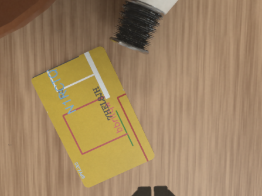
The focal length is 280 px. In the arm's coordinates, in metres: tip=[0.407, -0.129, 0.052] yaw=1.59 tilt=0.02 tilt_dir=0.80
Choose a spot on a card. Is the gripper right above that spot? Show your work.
Card: at (93, 117)
Where the gripper would land: (148, 142)
Offset right in the image ≈ -0.038 m
Offset up in the image ≈ 0.020 m
Image right, in the arm's axes = (cos(yaw), sin(yaw)) = (cos(1.59), sin(1.59)) = (-0.019, 1.000)
Image up, in the arm's axes = (-sin(yaw), cos(yaw)) = (-1.000, -0.019)
Move = offset right * image right + offset up * image up = -0.038 * (-0.019, 1.000) + 0.020 * (-1.000, -0.019) = (-0.019, -0.038) m
Goal = tip + move = (0.407, -0.129) + (-0.019, -0.038) = (0.388, -0.167) m
Distance to move = sqrt((-0.019)^2 + (-0.038)^2) = 0.042 m
Lined up (within 0.02 m)? 0.042 >= 0.02, so no
